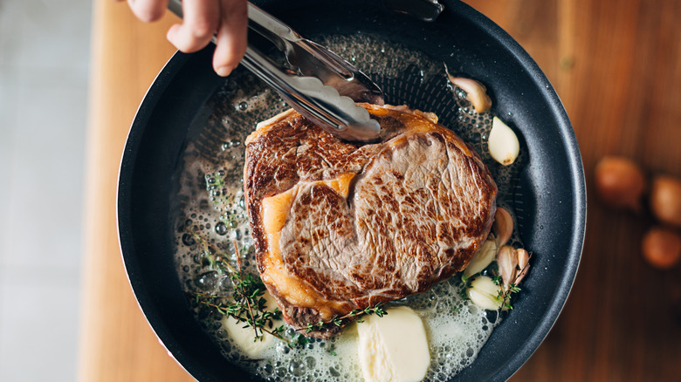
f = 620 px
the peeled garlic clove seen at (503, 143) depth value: 408 mm
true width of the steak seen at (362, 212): 119 mm
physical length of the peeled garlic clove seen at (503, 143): 32 mm
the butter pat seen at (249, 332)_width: 38 mm
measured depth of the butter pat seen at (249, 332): 398 mm
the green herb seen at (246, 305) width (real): 29 mm
